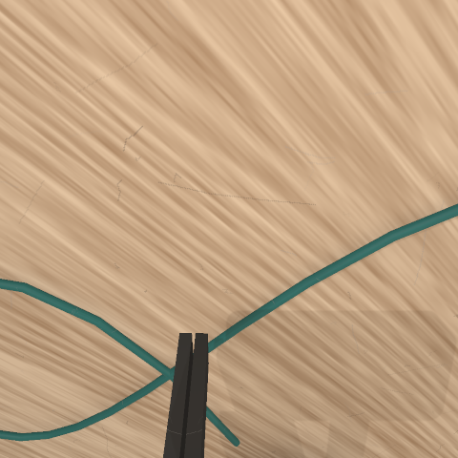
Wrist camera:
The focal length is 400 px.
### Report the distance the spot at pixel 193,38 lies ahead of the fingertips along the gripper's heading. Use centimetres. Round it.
3 cm.

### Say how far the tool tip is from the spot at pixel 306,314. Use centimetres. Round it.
6 cm.

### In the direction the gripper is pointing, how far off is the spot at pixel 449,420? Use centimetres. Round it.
3 cm.

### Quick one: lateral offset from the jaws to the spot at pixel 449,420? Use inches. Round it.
Right by 5 in.

